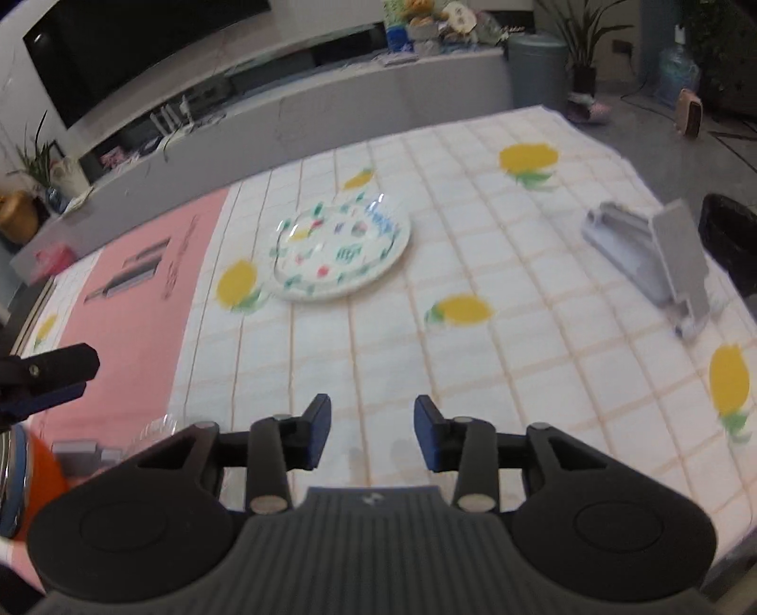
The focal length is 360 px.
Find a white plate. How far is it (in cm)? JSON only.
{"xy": [327, 250], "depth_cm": 32.8}
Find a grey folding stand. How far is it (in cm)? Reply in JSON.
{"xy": [658, 250], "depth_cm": 19.3}
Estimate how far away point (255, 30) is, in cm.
111.6
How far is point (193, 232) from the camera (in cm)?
43.4
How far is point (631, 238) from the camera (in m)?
0.250
